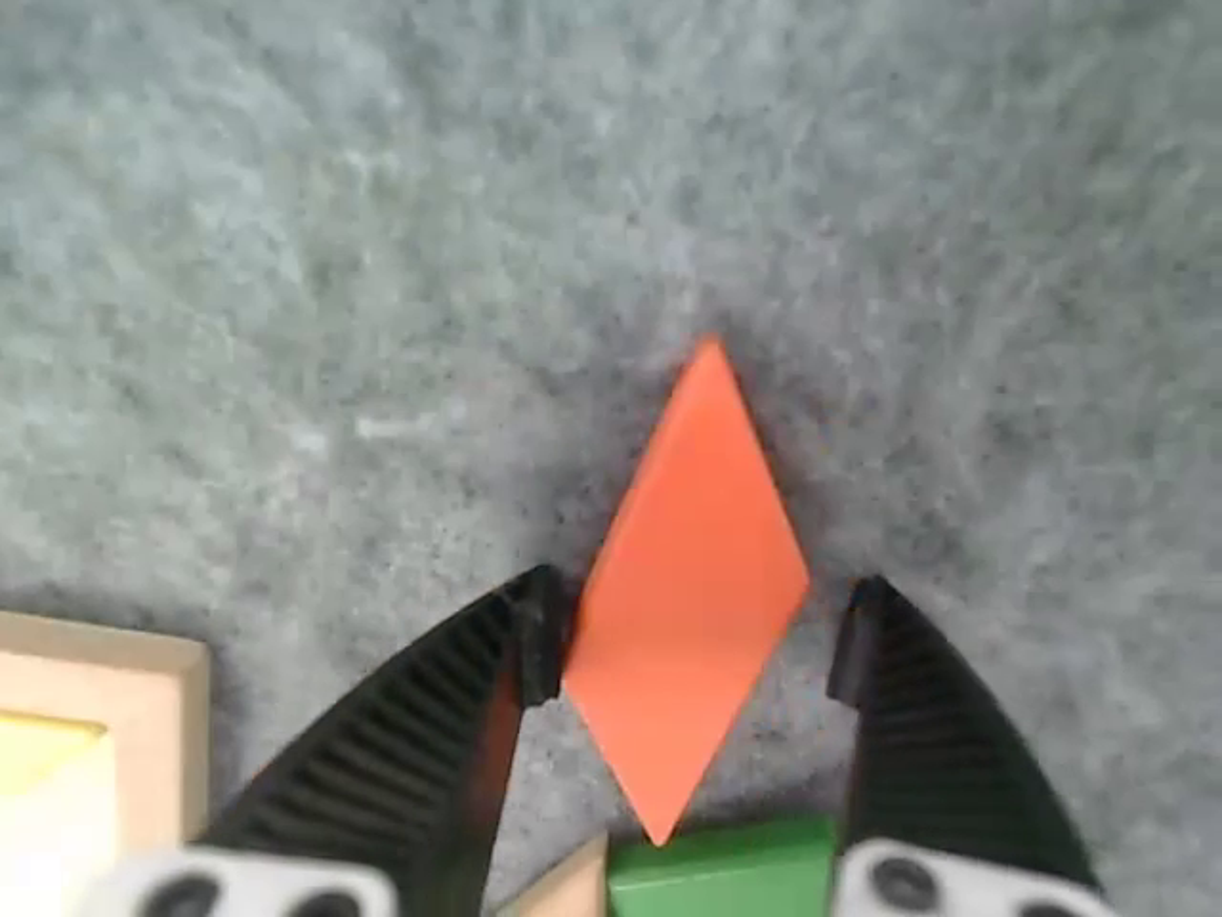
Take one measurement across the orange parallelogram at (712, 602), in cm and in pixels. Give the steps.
Physical size ≈ 2.6 cm
Opposite edges: (599, 549), (784, 636)
Size in pixels = √((784 − 599)² + (636 − 549)²) = 204 px
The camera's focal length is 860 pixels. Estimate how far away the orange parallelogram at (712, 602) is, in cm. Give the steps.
Depth = focal length × physical size ÷ size in pixels = 860 × 2.6 ÷ 204 = 11.0 cm
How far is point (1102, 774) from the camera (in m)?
0.128
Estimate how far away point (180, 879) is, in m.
0.072
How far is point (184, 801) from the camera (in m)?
0.124
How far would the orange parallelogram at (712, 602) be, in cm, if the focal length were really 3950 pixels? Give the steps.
Depth = focal length × physical size ÷ size in pixels = 3950 × 2.6 ÷ 204 = 50.3 cm
